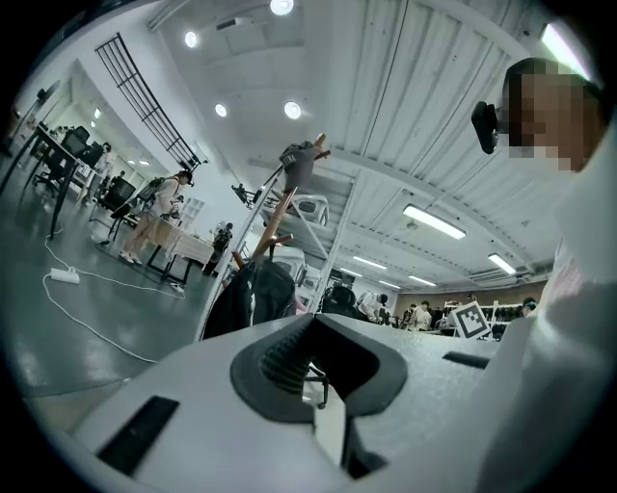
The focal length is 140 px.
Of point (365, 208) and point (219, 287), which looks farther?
point (365, 208)

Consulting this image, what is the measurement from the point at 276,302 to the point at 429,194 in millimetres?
2297

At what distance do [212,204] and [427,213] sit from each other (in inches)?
212.24

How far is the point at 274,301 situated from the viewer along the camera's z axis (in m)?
0.402

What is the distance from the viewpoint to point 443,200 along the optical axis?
1608mm

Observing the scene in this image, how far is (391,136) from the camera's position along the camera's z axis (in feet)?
4.425

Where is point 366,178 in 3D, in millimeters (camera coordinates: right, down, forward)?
(896, -1039, 2122)

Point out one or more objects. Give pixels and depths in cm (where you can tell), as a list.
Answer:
- rack (280, 213): 47.4 cm
- bag (254, 295)

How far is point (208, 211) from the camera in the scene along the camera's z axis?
3937 millimetres

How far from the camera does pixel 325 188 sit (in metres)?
1.167

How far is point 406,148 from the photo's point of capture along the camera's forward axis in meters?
1.399

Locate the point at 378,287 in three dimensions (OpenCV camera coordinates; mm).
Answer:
(2741, 1780, 5442)

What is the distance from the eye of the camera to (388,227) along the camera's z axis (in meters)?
3.127

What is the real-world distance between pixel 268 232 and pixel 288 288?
0.615 feet

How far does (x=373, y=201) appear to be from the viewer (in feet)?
8.425

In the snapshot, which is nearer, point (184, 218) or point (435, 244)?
point (435, 244)

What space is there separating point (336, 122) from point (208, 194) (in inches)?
179.18

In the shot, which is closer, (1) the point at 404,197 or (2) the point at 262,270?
(2) the point at 262,270
